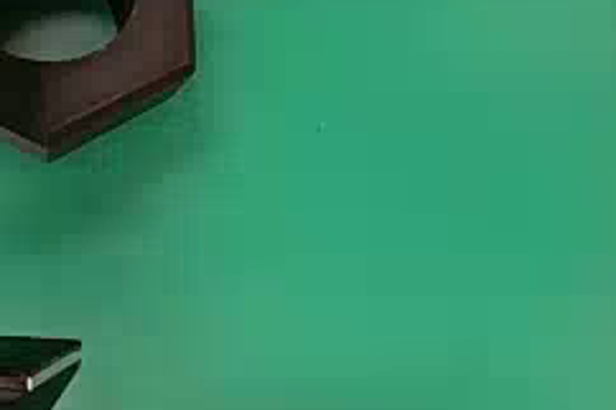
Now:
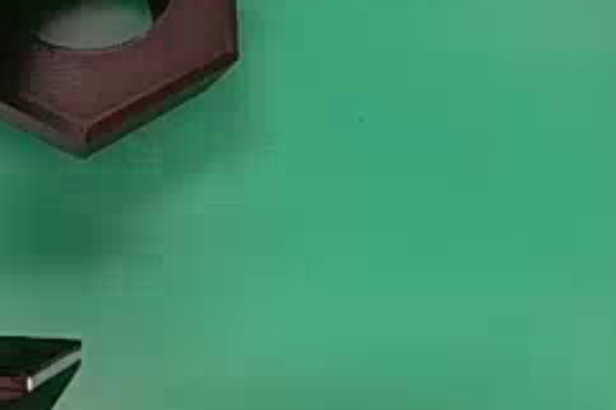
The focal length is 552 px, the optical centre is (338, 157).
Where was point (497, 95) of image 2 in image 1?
[453, 106]
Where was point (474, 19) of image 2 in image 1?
[431, 33]
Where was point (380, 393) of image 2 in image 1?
[335, 392]
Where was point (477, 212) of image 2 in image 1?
[432, 218]
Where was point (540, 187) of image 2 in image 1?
[494, 194]
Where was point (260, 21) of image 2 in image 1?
[222, 34]
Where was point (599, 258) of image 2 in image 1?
[551, 263]
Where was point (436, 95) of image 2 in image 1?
[393, 106]
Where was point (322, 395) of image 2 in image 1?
[278, 394]
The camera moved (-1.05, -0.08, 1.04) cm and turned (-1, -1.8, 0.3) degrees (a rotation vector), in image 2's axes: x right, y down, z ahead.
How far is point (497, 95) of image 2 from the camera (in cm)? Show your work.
Match in image 1: (453, 106)
Lens distortion: small
With the camera's turn undone = (453, 106) rotated by (1, 1.8, -0.3) degrees = (471, 95)
Shift in x = 471 - 497 = -26 px
Pixels from centre = 471 - 338 = 133 px
Depth = (focal length * move right - pixels from centre * move ahead) / shift = (552 * (-1.05) - 133 * 1.04) / (-26) = (-579.6 - 138.32) / (-26) = -717.92 / (-26) = 27.6 cm
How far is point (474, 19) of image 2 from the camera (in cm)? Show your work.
Match in image 1: (431, 33)
Lens distortion: small
With the camera's turn undone = (431, 33) rotated by (1, 1.8, -0.3) degrees = (449, 22)
Shift in x = 449 - 474 = -25 px
Pixels from centre = 449 - 338 = 111 px
Depth = (focal length * move right - pixels from centre * move ahead) / shift = (552 * (-1.05) - 111 * 1.04) / (-25) = (-579.6 - 115.44) / (-25) = -695.04 / (-25) = 27.8 cm
